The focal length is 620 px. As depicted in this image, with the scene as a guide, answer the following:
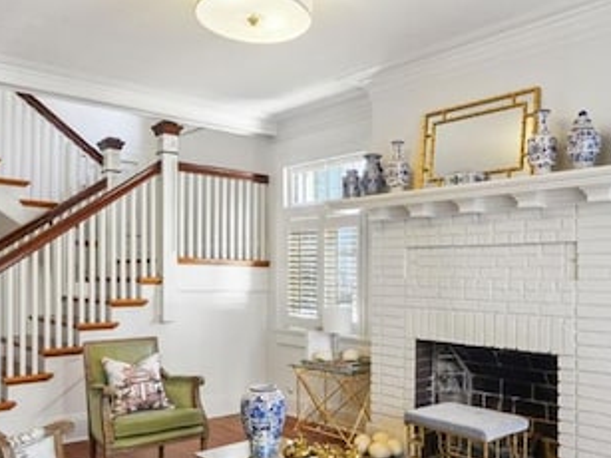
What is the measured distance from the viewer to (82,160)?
22.2ft

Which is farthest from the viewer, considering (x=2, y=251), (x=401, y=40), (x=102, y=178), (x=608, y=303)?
(x=102, y=178)

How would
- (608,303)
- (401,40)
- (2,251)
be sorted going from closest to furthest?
(608,303)
(401,40)
(2,251)

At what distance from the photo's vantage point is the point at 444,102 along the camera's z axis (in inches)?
176

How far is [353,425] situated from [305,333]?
100 cm

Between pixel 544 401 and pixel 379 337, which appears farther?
pixel 379 337

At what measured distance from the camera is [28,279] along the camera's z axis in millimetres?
4978

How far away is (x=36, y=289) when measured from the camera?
16.2 ft

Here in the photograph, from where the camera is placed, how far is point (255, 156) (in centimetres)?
680

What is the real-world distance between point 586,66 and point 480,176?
885 mm

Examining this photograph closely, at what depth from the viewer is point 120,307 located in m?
5.34

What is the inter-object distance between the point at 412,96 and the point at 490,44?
734mm

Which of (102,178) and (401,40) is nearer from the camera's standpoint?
(401,40)

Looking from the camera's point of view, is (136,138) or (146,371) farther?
(136,138)

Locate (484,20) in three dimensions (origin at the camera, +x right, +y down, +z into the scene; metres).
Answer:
(1.12, -1.29, 3.92)

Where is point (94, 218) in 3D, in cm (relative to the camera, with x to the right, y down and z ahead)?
(-176, -8, 530)

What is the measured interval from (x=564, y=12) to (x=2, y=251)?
466 cm

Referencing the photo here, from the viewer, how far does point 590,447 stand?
3504 mm

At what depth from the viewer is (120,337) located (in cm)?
533

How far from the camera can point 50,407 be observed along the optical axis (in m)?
4.87

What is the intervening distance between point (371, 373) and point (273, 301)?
1732mm

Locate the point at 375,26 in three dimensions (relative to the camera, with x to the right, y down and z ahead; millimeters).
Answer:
(448, -1278, 4025)

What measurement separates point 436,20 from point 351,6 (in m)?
0.58
